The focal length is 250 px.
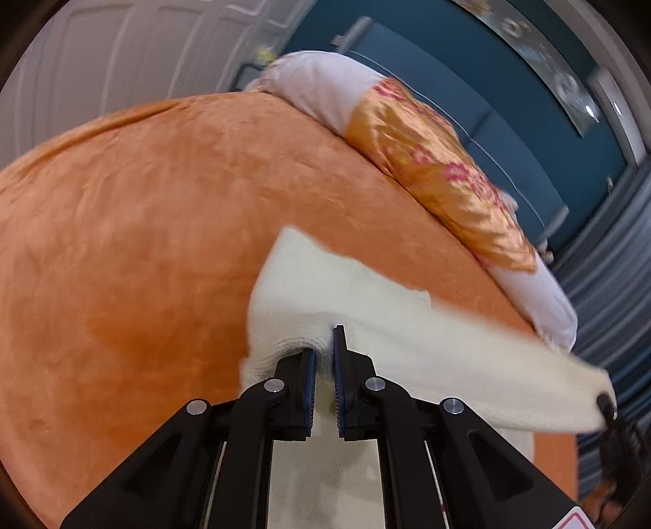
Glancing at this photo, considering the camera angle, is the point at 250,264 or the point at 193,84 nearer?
the point at 250,264

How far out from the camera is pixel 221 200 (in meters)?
0.246

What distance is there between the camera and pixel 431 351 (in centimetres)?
27.2

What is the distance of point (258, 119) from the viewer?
433 mm

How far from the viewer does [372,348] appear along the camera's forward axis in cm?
22.2

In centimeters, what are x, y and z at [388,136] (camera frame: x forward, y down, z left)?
(58.1, -35.8, -16.3)

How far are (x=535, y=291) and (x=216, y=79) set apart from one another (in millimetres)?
1747

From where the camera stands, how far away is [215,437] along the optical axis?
61mm

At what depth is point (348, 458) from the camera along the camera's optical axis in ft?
0.487

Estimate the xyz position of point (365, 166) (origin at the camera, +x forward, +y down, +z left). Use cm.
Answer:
(59.3, -26.7, -9.9)

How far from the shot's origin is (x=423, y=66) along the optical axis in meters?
0.978

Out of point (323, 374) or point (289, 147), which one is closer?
point (323, 374)

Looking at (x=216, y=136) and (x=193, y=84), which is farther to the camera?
(x=193, y=84)

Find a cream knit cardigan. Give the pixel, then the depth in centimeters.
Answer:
(390,321), 25.9 centimeters

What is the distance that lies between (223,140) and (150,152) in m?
0.125

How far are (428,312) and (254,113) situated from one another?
1.670 ft

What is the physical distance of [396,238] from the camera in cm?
41.7

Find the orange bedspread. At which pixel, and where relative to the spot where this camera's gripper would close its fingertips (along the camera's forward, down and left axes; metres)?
(142, 227), offset (0.041, -0.072, 0.160)

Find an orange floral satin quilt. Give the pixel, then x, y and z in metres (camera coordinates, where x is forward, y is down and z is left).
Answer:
[439, 179], at (0.587, -0.244, -0.300)

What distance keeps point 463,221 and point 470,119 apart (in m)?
0.997
